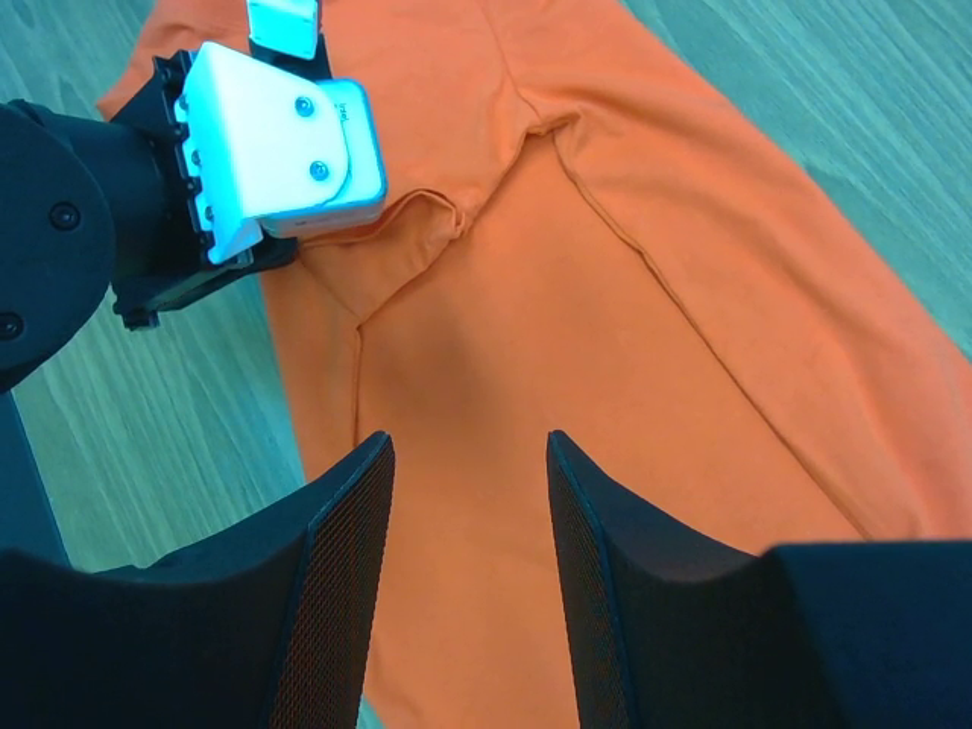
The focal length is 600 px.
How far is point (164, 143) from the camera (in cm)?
20.0
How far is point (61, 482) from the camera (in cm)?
34.9
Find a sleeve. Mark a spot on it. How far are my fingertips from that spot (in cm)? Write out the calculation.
Where the fingertips would meet: pixel (468, 446), depth ≈ 14.9 cm
Sleeve: pixel (825, 340), depth ≈ 29.8 cm
Forward = object depth - fingertip depth = 29.8 - 14.9 = 14.9 cm
Right of the fingertips ≈ 17.3 cm
Down from the fingertips ≈ -3.3 cm
Straight-line distance = sqrt(forward^2 + right^2 + down^2) = sqrt(14.9^2 + 17.3^2 + (-3.3)^2) = 23.1 cm
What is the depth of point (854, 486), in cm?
28.7
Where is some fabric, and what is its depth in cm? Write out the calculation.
Position in the image: (599, 261)
Edges: (290, 405), (871, 249)
Span in the image = sqrt((871 - 290)^2 + (405 - 249)^2) = 602 px
Actual span ≈ 31.3 cm
Depth = focal length * actual span / span in the image = 600 * 31.3 / 602 = 31.2 cm
